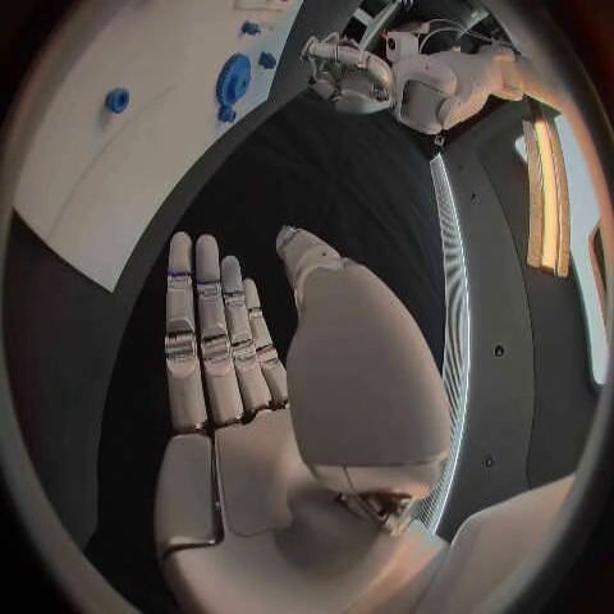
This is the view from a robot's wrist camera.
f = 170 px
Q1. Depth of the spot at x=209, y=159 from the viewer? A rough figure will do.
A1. It's roughly 22 cm from the lens.

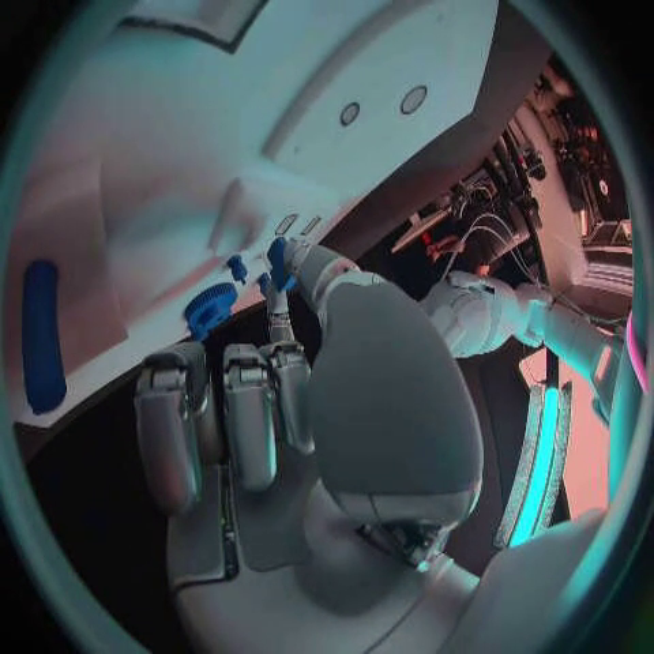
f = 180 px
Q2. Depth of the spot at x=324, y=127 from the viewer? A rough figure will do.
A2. It's roughly 7 cm from the lens.

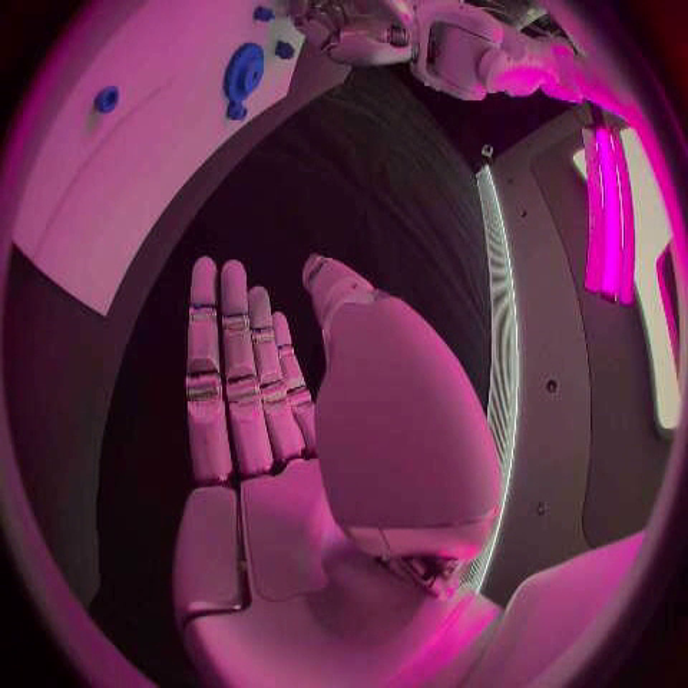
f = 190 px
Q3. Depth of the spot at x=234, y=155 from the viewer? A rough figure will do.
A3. It's roughly 23 cm from the lens.

